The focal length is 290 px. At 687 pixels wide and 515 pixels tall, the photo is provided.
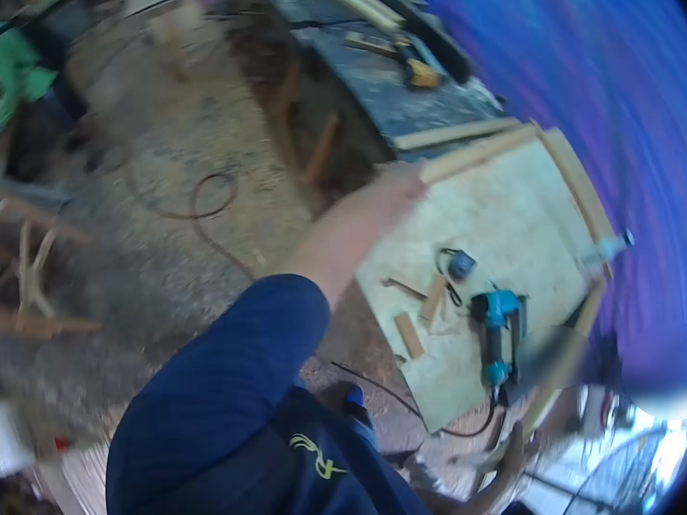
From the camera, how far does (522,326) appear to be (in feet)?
1.852

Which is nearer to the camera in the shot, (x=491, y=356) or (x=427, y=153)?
(x=491, y=356)

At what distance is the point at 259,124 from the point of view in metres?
1.530

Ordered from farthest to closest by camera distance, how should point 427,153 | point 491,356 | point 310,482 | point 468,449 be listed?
point 468,449 → point 427,153 → point 491,356 → point 310,482

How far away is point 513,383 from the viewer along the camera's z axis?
549 mm

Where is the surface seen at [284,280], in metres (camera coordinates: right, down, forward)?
(-0.055, 0.022, 0.270)

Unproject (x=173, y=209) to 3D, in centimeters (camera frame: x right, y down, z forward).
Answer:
(-89.0, -25.2, 133.8)

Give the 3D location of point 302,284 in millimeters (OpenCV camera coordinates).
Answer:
(-38, 25, 270)

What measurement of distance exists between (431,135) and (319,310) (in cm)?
59.1

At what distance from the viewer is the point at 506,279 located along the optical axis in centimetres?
60.7

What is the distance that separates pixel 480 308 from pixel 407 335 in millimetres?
166

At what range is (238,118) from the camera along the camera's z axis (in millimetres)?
1490

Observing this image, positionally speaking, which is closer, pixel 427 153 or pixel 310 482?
pixel 310 482

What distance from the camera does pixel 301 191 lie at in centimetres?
142.3

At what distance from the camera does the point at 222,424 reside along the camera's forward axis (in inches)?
5.55

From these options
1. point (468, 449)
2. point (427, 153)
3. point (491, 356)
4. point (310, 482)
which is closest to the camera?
point (310, 482)

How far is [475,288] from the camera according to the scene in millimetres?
593

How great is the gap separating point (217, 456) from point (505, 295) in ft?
1.956

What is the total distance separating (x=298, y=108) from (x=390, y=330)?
4.229 ft

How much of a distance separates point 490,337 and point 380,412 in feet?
3.144

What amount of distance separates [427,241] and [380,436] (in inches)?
45.23

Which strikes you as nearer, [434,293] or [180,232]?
[434,293]

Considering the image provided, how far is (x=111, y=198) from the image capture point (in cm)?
125.2
